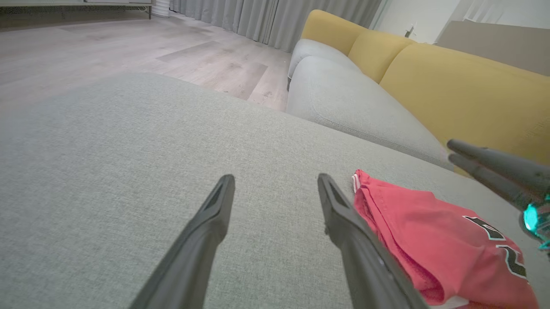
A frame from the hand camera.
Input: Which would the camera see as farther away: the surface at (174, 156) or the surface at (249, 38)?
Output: the surface at (249, 38)
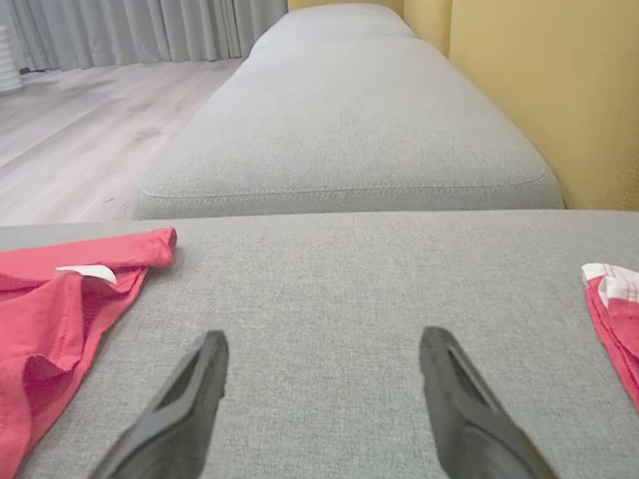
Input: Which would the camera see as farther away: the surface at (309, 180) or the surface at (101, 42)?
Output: the surface at (101, 42)
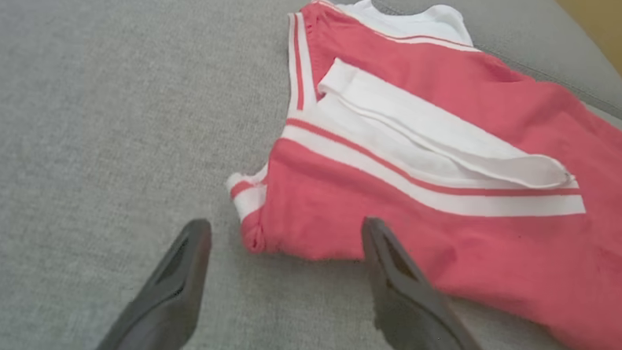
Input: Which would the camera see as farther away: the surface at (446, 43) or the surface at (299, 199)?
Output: the surface at (446, 43)
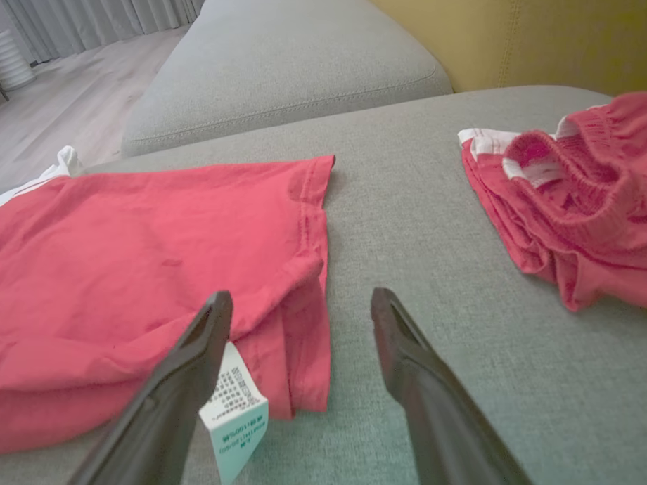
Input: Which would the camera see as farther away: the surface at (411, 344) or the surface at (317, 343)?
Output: the surface at (317, 343)
